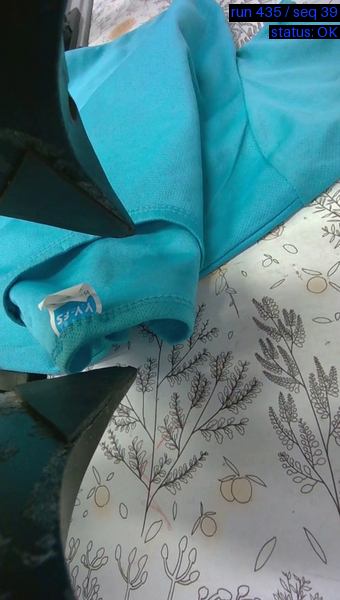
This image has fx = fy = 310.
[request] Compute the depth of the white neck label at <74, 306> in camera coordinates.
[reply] 0.133 m.
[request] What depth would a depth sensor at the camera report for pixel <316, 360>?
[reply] 0.136 m.
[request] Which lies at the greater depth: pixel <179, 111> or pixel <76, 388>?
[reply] Pixel <179, 111>.
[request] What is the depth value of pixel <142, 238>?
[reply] 0.177 m.
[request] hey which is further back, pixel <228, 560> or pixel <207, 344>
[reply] Pixel <207, 344>.
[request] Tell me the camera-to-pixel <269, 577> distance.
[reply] 0.112 m.
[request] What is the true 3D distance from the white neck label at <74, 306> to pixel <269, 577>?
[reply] 0.129 m.
